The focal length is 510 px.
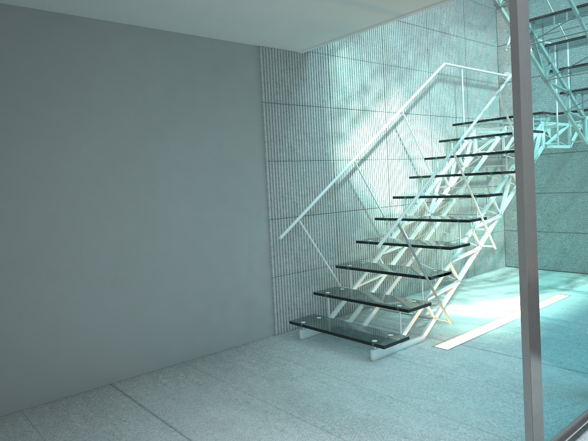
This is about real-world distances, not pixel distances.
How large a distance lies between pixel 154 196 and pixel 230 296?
832 millimetres

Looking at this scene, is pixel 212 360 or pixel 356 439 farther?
pixel 212 360

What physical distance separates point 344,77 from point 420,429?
107 inches

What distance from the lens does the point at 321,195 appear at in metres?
3.70

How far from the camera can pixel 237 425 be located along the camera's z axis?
88.3 inches

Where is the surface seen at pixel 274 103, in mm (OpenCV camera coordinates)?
(-139, -696, 3569)

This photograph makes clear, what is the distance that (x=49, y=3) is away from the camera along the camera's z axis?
2.51m

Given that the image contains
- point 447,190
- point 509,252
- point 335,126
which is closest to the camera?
point 335,126

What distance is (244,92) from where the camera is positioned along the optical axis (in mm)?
3409

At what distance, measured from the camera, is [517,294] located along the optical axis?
4.34 meters

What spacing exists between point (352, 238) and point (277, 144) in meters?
1.03

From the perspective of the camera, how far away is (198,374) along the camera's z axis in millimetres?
2887

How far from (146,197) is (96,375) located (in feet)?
3.31

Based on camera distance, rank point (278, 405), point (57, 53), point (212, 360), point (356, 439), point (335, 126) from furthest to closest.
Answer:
point (335, 126)
point (212, 360)
point (57, 53)
point (278, 405)
point (356, 439)

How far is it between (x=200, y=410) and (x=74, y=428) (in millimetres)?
559

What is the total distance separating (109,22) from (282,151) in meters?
1.38

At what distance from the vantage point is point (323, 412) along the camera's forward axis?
2327mm

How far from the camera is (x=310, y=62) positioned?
3.78 metres

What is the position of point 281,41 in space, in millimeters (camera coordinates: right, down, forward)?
(-83, -1079, 3406)

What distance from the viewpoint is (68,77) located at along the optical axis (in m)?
2.68

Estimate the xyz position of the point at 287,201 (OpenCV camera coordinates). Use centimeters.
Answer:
(-4, -1, 363)

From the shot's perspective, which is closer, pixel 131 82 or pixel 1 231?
pixel 1 231

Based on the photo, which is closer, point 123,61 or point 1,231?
point 1,231
